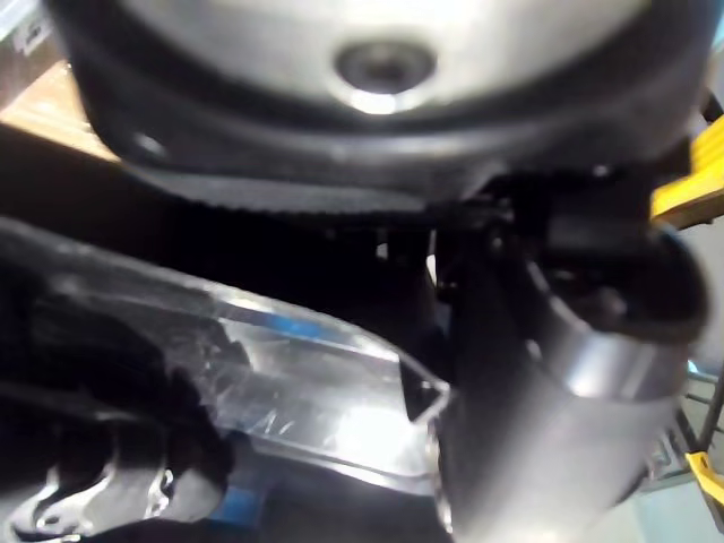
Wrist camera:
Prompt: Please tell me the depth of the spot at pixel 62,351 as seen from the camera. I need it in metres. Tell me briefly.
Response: 0.100 m from the camera.

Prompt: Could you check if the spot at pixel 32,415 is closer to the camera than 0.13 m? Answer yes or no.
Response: Yes.

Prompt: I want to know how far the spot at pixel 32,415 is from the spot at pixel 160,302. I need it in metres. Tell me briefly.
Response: About 0.039 m, straight-line.

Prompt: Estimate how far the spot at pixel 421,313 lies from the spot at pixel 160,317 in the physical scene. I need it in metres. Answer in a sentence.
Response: It's about 0.080 m.

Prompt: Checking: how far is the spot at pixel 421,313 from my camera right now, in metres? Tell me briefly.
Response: Maybe 0.077 m.

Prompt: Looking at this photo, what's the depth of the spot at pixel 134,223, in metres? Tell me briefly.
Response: 0.067 m, roughly.

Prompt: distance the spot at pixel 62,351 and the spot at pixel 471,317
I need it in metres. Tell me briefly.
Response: About 0.119 m.

